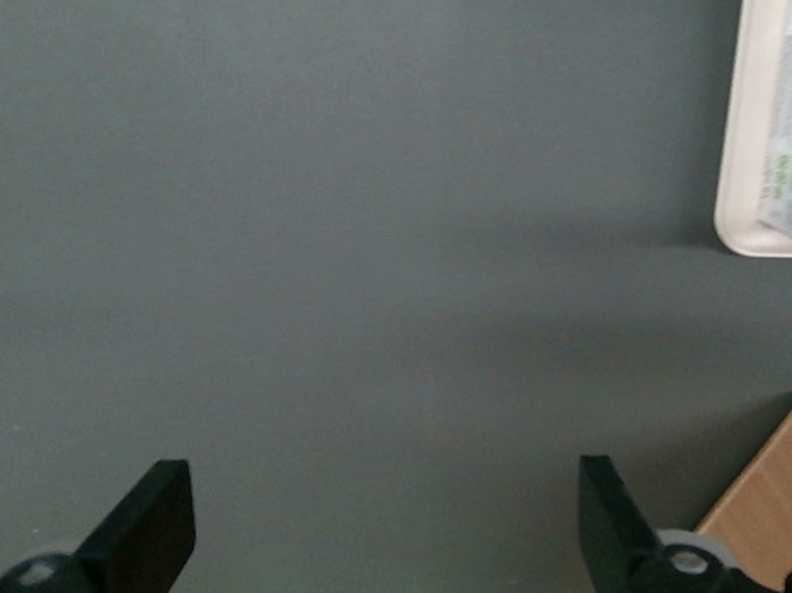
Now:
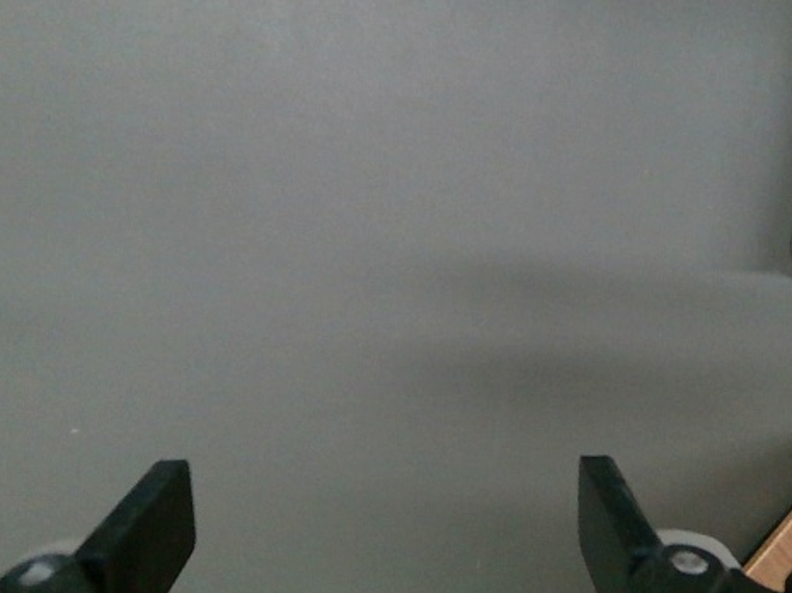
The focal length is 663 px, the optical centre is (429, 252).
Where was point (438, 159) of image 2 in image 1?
[343, 146]
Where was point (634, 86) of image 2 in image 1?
[537, 60]
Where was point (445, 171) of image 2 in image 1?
[351, 157]
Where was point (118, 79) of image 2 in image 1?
[19, 81]
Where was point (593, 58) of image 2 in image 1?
[493, 33]
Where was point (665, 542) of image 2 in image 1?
on the gripper
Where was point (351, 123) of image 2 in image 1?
[253, 114]
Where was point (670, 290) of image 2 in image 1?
[590, 268]
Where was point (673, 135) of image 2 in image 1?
[582, 109]
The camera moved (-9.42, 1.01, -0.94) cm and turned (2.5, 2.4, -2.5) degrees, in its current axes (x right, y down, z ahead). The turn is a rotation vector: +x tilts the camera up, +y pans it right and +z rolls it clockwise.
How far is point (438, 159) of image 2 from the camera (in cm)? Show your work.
In image 1: (343, 146)
Lens distortion: small
Corrected for the turn = (343, 146) rotated by (-2.5, -2.4, 2.5) degrees = (319, 171)
Disparity in x = 319 - 438 = -119 px
Pixels from centre = 319 - 429 = -110 px
Depth = (focal length * move right - pixels from centre * move ahead) / disparity = (663 * (-9.42) - (-110) * (-0.94)) / (-119) = (-6245.46 - 103.4) / (-119) = -6348.86 / (-119) = 53.4 cm
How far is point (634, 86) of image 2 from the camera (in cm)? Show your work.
In image 1: (537, 60)
Lens distortion: small
Corrected for the turn = (537, 60) rotated by (-2.5, -2.4, 2.5) degrees = (515, 96)
Disparity in x = 515 - 634 = -119 px
Pixels from centre = 515 - 429 = 86 px
Depth = (focal length * move right - pixels from centre * move ahead) / disparity = (663 * (-9.42) - 86 * (-0.94)) / (-119) = (-6245.46 - (-80.84)) / (-119) = -6164.62 / (-119) = 51.8 cm
